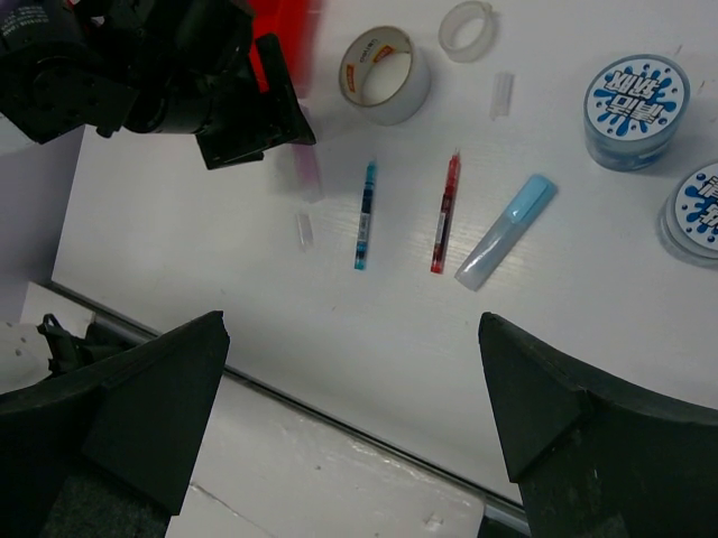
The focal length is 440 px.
the red pen located at (444, 211) to the point at (167, 148) dist = 0.432 meters
the point at (167, 148) distance from viewpoint = 0.629 meters
Euclidean the blue pen located at (366, 213)–the light-blue stick located at (505, 231) = 0.145 meters
the red pen located at (444, 211) distance to camera = 0.424 meters
farther from viewpoint the light-blue stick located at (505, 231) vs the blue pen located at (366, 213) = the blue pen
the point at (653, 409) depth estimate = 0.068 meters
the point at (38, 44) depth value = 0.235 meters
